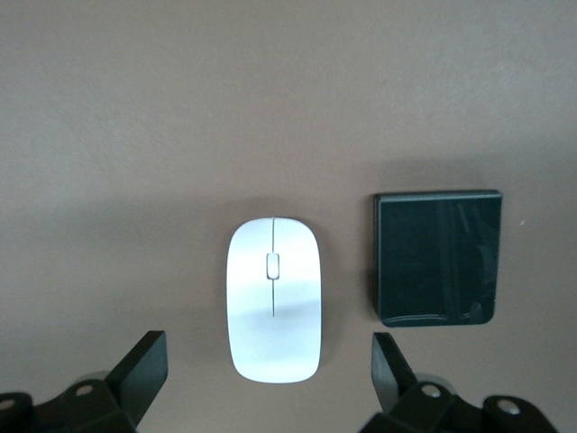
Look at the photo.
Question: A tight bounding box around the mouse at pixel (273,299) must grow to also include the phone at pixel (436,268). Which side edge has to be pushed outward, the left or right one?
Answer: Right

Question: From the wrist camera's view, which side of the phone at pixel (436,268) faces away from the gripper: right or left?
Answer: Right

